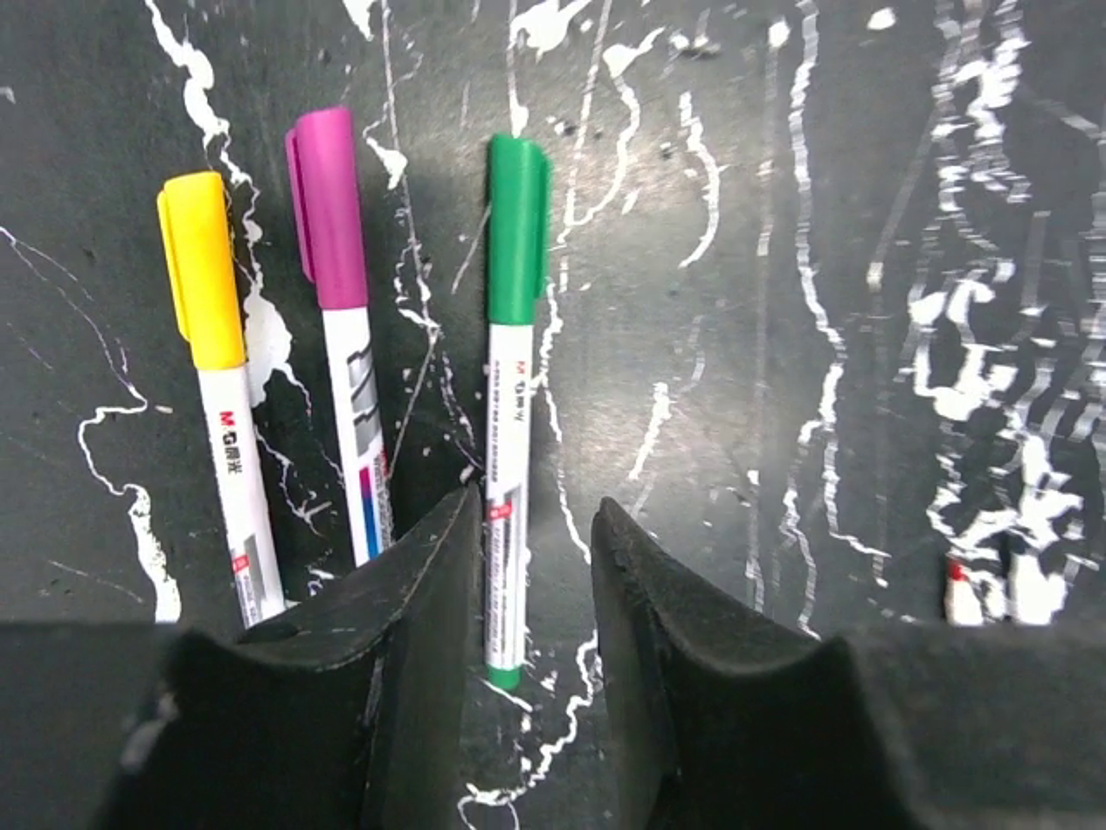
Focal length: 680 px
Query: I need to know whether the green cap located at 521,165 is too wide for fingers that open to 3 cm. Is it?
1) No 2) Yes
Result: 1
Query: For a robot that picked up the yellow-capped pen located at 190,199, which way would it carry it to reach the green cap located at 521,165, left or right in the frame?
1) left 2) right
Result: 2
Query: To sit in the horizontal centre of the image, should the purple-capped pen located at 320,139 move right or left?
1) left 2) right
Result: 2
